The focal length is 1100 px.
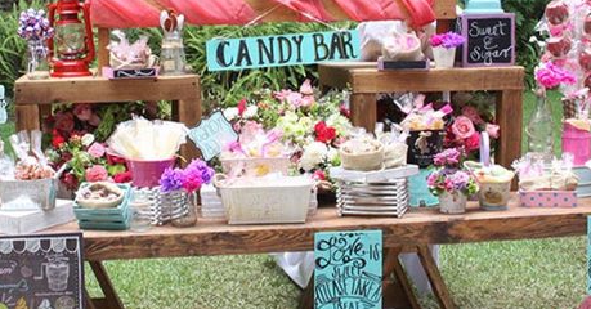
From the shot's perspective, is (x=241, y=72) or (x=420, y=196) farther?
(x=241, y=72)

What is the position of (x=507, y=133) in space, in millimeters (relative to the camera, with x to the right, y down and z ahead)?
(742, -77, 3932)

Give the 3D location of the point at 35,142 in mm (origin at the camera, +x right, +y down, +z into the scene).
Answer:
(-810, -37, 3382)

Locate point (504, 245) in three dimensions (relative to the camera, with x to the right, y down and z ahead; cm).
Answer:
(114, 49, 618)

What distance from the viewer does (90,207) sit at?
10.4 ft

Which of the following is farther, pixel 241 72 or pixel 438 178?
pixel 241 72

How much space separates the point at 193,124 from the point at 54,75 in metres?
0.50

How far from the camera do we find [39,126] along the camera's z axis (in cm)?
363

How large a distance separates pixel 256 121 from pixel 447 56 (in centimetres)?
72

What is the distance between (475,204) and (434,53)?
0.64 metres

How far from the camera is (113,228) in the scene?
3184 millimetres

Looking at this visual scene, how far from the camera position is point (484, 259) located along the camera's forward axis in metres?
5.84

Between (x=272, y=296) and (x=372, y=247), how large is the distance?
207 centimetres

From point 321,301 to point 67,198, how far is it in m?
0.90

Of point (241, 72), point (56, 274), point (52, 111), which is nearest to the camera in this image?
point (56, 274)

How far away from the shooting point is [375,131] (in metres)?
3.59

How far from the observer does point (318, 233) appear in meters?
3.22

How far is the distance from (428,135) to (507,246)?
9.21 feet

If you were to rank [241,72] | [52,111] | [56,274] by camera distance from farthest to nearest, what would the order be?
[241,72], [52,111], [56,274]

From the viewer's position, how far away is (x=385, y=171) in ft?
10.8

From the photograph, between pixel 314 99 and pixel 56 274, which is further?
pixel 314 99

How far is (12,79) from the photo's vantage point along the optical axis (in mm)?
8993

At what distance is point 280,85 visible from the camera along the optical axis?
8.87 m
